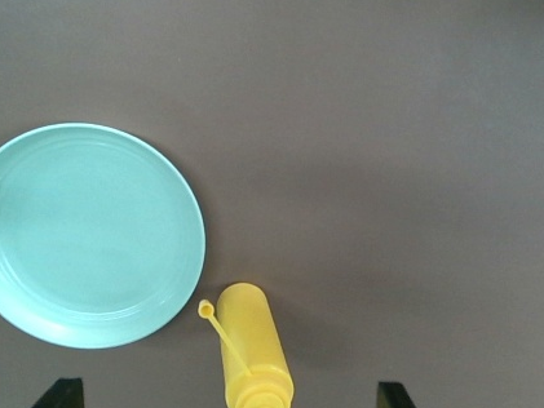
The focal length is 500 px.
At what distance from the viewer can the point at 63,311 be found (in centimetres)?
44.2

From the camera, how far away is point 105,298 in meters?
0.447

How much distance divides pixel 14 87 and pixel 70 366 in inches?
10.18

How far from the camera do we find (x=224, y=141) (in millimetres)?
431

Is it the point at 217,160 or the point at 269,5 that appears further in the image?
the point at 217,160

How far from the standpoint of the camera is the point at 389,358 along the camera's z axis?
0.504 metres

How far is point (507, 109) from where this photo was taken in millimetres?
452

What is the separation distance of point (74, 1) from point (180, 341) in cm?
30.9

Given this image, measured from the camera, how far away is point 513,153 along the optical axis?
18.22 inches

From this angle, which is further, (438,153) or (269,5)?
(438,153)

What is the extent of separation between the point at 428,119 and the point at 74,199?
1.036 ft

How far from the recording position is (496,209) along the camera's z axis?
1.562ft

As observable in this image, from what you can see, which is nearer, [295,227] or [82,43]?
[82,43]

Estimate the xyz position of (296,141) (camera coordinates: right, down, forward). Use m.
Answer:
(0.021, -0.054, 0.437)

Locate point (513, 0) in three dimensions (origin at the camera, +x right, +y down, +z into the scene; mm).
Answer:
(206, -174, 428)

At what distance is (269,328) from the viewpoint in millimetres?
400

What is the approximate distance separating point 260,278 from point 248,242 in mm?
37

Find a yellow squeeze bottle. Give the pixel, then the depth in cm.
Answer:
(253, 358), 34.8 cm
